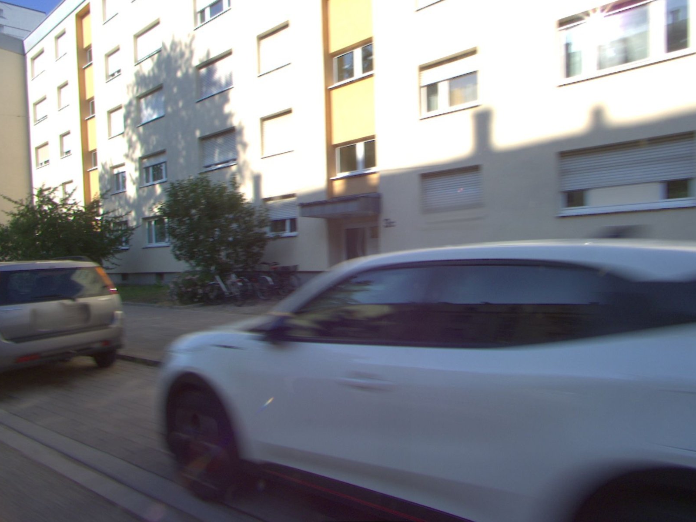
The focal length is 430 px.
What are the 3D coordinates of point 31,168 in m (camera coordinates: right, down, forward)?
(-21.39, -5.98, 30.35)

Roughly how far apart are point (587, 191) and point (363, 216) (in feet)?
20.4

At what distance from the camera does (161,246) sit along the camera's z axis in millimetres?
20007

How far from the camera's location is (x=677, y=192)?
8.22 meters

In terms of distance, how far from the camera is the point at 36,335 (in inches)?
209

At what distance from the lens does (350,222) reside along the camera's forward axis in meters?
13.6

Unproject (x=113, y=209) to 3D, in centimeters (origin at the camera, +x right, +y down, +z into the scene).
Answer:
(-1061, -222, 2006)

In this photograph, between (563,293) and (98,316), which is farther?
(98,316)

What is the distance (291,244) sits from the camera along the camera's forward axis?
14.6 metres

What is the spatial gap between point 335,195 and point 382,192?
212 cm

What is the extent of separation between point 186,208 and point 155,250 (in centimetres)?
827

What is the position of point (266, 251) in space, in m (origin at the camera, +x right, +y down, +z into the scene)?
(-2.87, -0.32, 15.45)

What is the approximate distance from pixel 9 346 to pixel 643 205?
10647 millimetres

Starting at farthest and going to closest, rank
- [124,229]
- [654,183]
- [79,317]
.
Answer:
[124,229] > [654,183] > [79,317]

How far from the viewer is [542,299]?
1.64m

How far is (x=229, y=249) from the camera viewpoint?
14.1 metres

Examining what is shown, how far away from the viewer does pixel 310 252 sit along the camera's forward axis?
1410 centimetres

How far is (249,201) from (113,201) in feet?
42.1

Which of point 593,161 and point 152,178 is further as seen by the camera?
point 152,178

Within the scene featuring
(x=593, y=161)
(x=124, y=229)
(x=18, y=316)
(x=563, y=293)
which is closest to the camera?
(x=563, y=293)

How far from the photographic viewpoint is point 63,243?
1815 cm

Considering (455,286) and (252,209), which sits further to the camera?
(252,209)

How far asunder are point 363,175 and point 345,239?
7.14 ft
